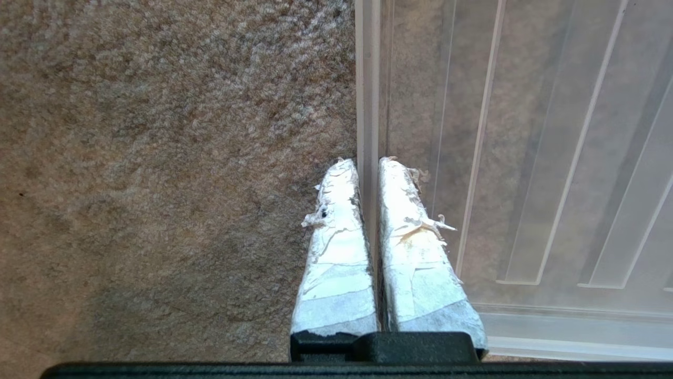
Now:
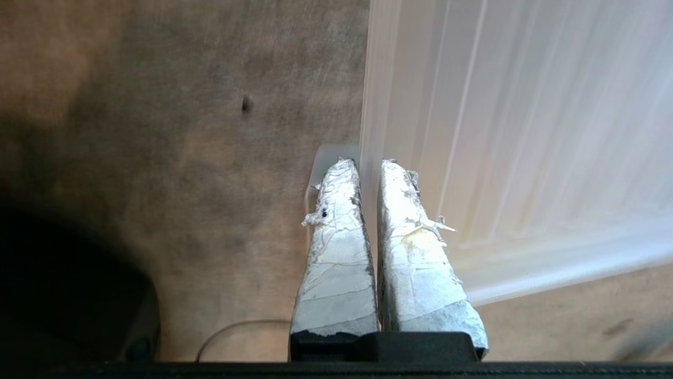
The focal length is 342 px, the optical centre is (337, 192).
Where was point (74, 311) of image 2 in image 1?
out of view
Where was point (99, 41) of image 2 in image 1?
[71, 316]
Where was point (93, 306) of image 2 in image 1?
out of view
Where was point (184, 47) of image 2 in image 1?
[201, 312]
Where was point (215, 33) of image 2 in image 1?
[249, 290]
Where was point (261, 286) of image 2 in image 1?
out of view
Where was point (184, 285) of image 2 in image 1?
out of view
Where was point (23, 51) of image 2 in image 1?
out of view
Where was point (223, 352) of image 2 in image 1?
out of view
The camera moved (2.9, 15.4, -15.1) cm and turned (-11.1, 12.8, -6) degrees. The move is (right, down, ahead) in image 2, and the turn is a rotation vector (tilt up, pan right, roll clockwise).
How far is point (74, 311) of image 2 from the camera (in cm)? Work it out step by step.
In image 1: out of view, so can't triangulate
Depth ≈ 34.2 cm
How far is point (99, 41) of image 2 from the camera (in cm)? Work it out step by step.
In image 1: (71, 316)
Lens distortion: small
Corrected for the turn = (71, 316) rotated by (11.1, -12.8, 6) degrees = (-73, 228)
Shift in y = 228 - 41 = 187 px
Pixels from centre = 228 - 192 = 36 px
Depth = (focal length × move down - pixels from centre × move ahead) / shift = (342 × 15.4 - 36 × (-15.1)) / 187 = (5266.8 - (-543.6)) / 187 = 5810.4 / 187 = 31.1 cm
